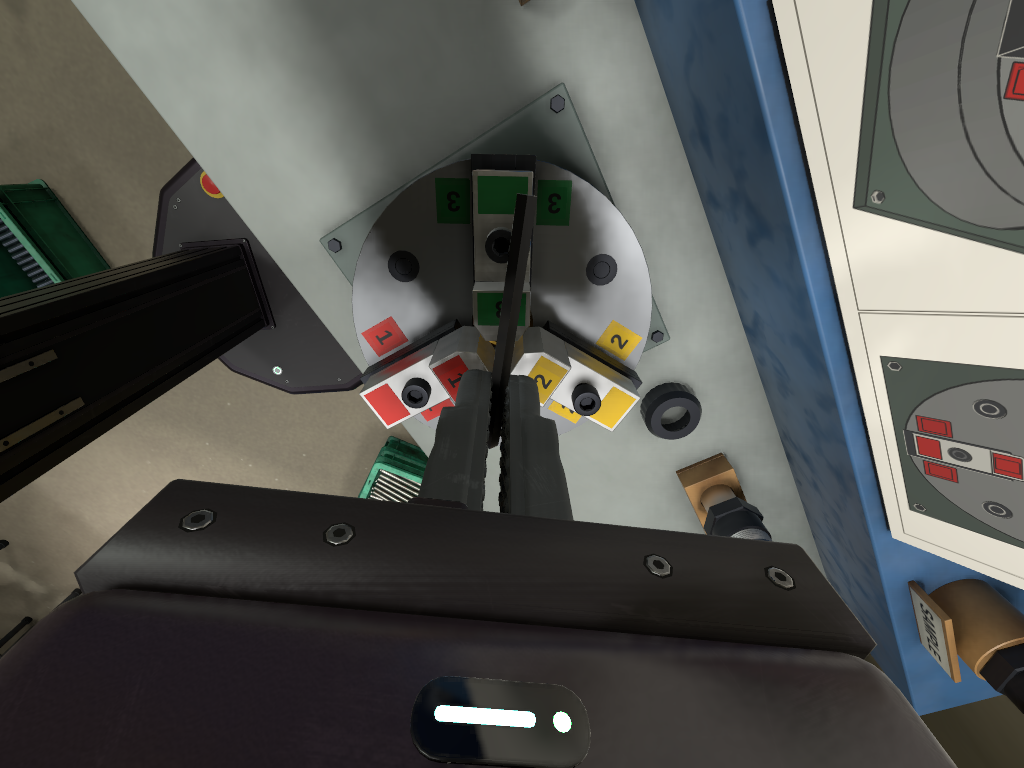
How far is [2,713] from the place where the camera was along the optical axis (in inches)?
1.64

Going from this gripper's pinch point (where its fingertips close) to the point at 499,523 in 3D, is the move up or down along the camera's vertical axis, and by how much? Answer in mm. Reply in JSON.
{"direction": "down", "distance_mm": 19}

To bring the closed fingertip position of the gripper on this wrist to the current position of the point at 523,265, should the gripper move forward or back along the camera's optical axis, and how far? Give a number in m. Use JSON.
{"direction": "back", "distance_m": 0.026}

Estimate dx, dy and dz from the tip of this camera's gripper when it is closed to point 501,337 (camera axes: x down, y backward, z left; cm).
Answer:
(-2.0, 1.6, -0.2)

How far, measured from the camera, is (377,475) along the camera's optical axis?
1.323 m

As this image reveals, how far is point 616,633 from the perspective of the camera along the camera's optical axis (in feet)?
0.198

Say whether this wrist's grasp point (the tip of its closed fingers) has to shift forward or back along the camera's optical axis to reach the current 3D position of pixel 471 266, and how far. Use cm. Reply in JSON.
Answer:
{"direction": "forward", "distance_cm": 5.9}

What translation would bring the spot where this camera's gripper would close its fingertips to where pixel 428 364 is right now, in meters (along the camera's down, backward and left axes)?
(-0.014, -0.046, 0.034)

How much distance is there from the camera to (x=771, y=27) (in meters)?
0.158

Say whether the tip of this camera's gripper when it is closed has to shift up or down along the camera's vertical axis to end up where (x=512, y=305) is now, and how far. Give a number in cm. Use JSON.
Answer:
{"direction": "up", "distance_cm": 3.0}

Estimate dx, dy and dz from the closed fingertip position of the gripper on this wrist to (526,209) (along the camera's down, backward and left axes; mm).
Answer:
(-56, 34, -10)

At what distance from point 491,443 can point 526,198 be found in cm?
8.6

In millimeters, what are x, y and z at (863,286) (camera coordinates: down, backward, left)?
(-41, -185, -148)

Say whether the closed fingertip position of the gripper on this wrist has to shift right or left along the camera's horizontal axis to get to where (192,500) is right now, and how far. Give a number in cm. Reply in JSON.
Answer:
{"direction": "left", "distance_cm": 4.5}

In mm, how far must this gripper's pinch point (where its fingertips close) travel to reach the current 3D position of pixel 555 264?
92

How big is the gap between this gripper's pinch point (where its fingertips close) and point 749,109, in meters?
0.154

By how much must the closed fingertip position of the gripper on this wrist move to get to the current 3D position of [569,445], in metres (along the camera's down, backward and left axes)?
(0.046, -0.195, -0.052)

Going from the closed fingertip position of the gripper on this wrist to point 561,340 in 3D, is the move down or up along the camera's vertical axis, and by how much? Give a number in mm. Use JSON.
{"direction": "up", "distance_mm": 27}
